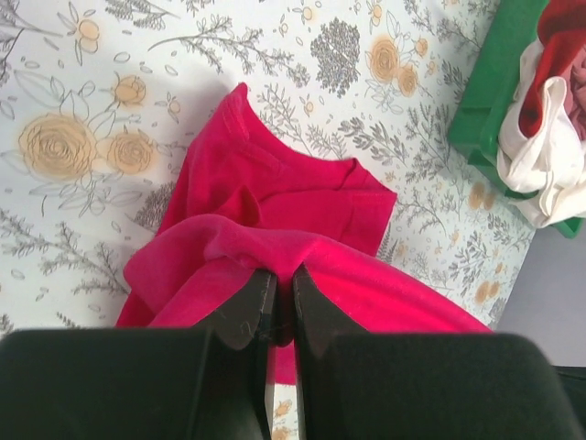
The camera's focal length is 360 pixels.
### Depth estimate for the red cloth at pixel (276, 238), please.
(a) 137 mm (b) 241 mm
a

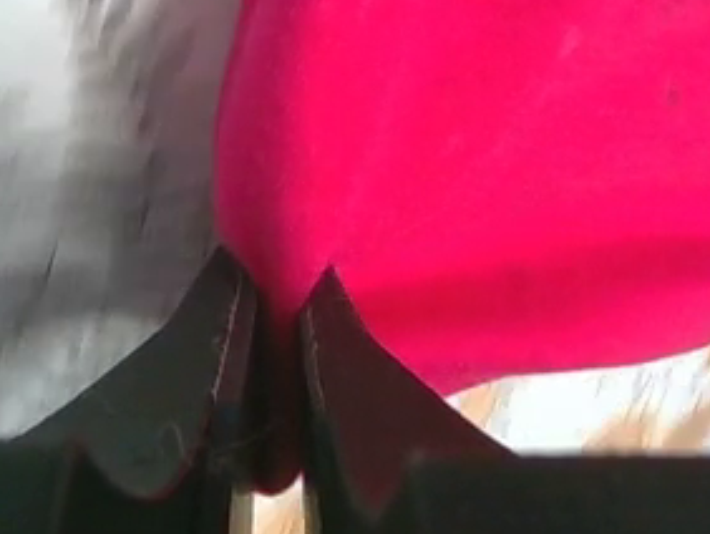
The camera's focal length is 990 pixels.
### Depth estimate for the point at (18, 321), please.
(a) 140 mm (b) 53 mm (c) 86 mm
a

